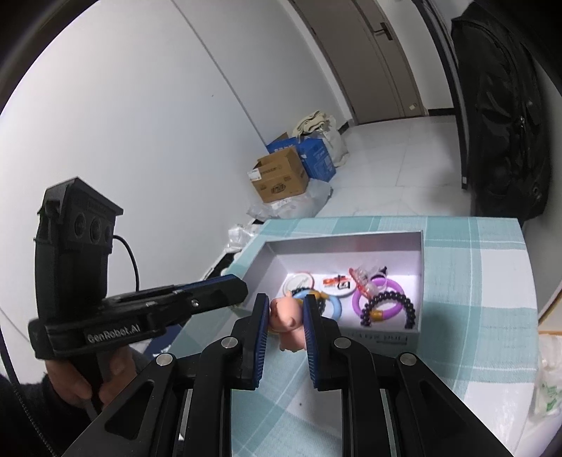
- distance between the grey open box at (386,340) and the pink pig charm at (286,316) (metres): 0.077
- depth at the pink pig charm at (286,316) (metres): 0.109
- est. distance the surface at (256,175) to the surface at (233,165) (metres): 0.161
- depth reading for the grey open box at (386,340) (metres): 0.128
- the surface at (348,86) camera depth (metres): 1.819
- camera depth of the surface at (256,175) (metres): 1.116
